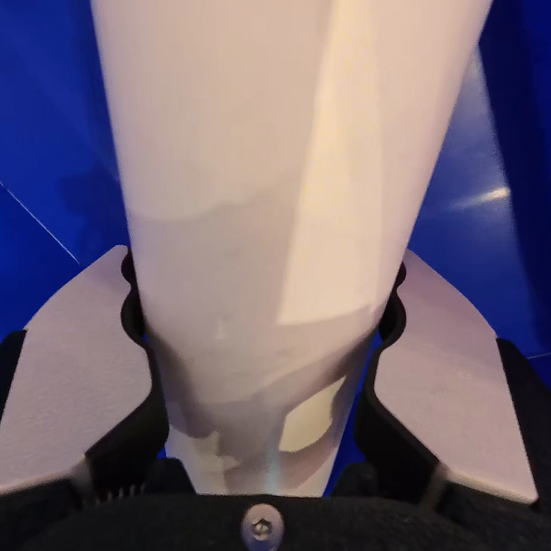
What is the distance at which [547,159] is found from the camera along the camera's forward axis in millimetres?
122

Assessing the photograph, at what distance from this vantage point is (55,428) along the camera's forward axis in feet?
0.213

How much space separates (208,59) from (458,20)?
38mm

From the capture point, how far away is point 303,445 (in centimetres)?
10.9

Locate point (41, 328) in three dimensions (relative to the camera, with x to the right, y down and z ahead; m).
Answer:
(-0.055, 0.012, 0.085)

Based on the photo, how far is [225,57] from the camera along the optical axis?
0.053 m

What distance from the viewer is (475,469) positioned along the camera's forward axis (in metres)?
0.062

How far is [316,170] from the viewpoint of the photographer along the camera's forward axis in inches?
2.46

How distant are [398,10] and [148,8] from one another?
35 mm

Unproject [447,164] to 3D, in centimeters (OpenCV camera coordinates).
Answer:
(5.9, -3.8, 12.7)

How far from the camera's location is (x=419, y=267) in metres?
0.114

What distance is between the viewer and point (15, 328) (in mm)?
135

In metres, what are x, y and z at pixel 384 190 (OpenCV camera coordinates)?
(0.020, -0.016, 0.069)

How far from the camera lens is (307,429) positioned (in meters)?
0.105
